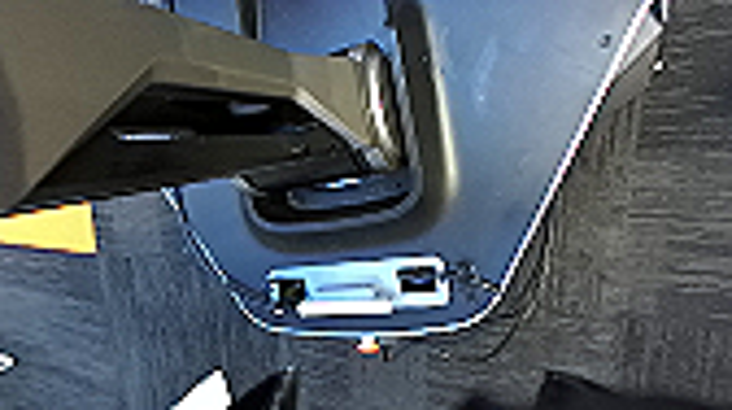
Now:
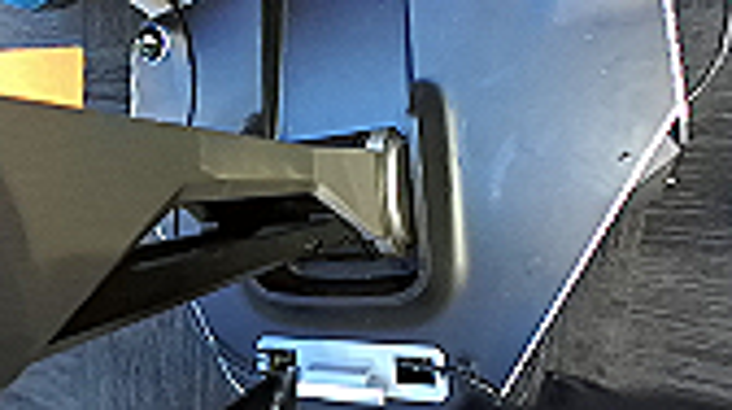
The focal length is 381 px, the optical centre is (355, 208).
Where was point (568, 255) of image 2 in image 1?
[556, 149]
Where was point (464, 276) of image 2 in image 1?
[456, 186]
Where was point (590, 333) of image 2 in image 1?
[590, 242]
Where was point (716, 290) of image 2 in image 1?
[713, 185]
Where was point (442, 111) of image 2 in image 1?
[421, 22]
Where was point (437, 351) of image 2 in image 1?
[437, 259]
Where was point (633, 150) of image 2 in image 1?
[614, 32]
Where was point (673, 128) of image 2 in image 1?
[654, 4]
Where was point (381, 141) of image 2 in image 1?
[359, 56]
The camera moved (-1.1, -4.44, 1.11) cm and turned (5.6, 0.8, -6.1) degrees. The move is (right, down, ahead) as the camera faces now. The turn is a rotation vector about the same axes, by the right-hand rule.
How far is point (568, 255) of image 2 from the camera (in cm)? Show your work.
Same point in image 1: (556, 149)
Lens distortion: small
Without the rotation = (556, 149) rotated by (-5.6, -0.8, 6.1) degrees = (551, 208)
Disparity in y = 208 − 255 = -47 px
Pixels from centre = 208 − 208 = 0 px
Depth = (focal length × move down − pixels from centre × move ahead) / disparity = (381 × (-4.44) − 0 × 1.11) / (-47) = (-1691.64 − 0) / (-47) = -1691.64 / (-47) = 36.0 cm
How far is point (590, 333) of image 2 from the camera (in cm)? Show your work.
Same point in image 1: (590, 242)
Lens distortion: small
Without the rotation = (590, 242) rotated by (-5.6, -0.8, 6.1) degrees = (580, 304)
Disparity in y = 304 − 333 = -29 px
Pixels from centre = 304 − 208 = 96 px
Depth = (focal length × move down − pixels from centre × move ahead) / disparity = (381 × (-4.44) − 96 × 1.11) / (-29) = (-1691.64 − 106.56) / (-29) = -1798.2 / (-29) = 62.0 cm
